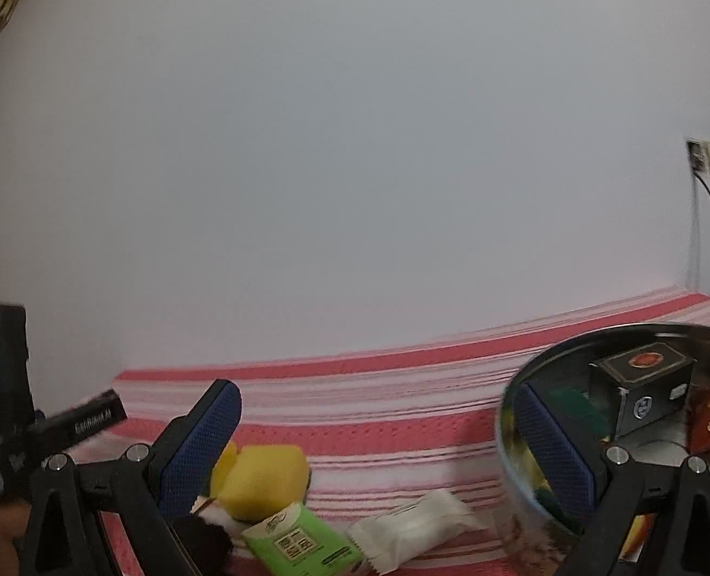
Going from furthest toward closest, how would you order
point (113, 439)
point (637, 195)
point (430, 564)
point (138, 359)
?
point (138, 359), point (637, 195), point (113, 439), point (430, 564)

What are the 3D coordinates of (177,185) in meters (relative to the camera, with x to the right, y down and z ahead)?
(-0.295, -0.168, 0.478)

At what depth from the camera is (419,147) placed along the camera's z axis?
0.443 metres

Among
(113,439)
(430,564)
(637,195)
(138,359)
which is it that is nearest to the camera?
(430,564)

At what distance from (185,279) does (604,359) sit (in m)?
0.583

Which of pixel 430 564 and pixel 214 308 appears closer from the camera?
pixel 430 564

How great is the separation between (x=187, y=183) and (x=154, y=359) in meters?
0.341

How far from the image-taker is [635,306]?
42.4cm

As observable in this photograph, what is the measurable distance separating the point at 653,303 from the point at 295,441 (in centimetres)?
60.2

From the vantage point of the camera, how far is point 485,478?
0.219 metres

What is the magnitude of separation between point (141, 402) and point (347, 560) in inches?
18.67

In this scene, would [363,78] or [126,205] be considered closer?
[363,78]

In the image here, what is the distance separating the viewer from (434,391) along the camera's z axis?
14.60 inches

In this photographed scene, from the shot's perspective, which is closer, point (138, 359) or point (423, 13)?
point (423, 13)

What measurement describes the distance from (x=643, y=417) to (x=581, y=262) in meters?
0.353

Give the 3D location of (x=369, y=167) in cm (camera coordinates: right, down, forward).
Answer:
(2.0, -17.1, 45.5)

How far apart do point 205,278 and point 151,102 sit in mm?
340

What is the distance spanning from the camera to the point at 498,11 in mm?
375

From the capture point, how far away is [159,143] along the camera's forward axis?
462mm

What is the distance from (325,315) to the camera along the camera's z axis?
51.1 centimetres

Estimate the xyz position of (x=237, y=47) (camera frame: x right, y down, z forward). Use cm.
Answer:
(-19.9, -38.9, 41.8)

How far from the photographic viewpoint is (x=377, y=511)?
21.2 cm

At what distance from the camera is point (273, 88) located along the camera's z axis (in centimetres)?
43.3
